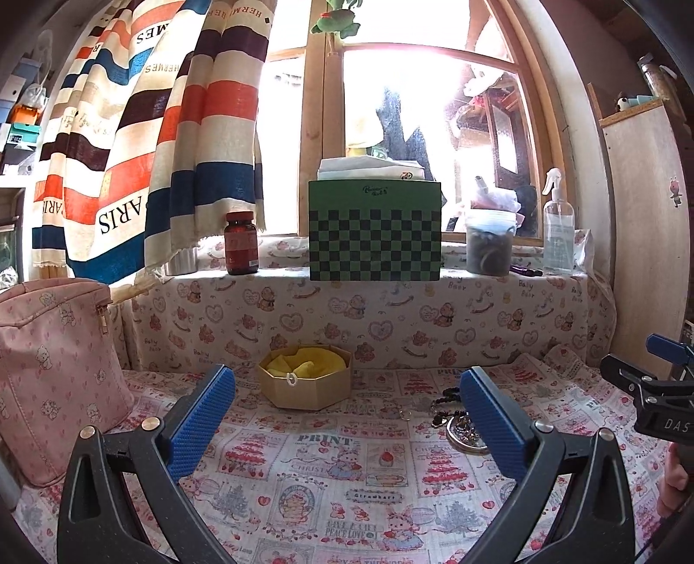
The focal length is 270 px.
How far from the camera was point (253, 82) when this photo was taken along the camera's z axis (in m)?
0.320

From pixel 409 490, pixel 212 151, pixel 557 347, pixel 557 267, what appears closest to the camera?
pixel 409 490

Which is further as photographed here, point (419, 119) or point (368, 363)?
point (419, 119)

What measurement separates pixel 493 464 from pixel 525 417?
183 mm

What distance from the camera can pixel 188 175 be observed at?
0.303 meters

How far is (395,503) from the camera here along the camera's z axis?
153 millimetres

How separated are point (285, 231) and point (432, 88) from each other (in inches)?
28.73

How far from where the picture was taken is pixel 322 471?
18.8cm

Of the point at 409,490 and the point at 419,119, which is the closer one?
the point at 409,490

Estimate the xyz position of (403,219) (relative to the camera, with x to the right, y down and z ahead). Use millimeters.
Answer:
(74, -89, 324)

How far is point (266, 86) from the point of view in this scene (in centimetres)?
61.5

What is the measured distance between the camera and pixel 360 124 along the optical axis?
65.2 cm

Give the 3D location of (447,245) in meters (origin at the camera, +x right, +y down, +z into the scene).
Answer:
(0.189, -0.083, 0.465)

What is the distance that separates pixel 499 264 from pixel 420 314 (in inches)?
6.21

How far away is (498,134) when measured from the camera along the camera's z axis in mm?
684

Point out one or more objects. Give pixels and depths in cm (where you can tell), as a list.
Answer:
- plastic tub (490, 243): 37.0 cm
- green checkered tissue box (375, 230): 33.0 cm
- pink bear-print bag (57, 373)
- red bottle (241, 243): 39.3 cm
- spray bottle (558, 230): 38.3 cm
- open octagonal gold box (305, 380): 27.9 cm

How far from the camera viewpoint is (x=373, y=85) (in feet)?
2.113
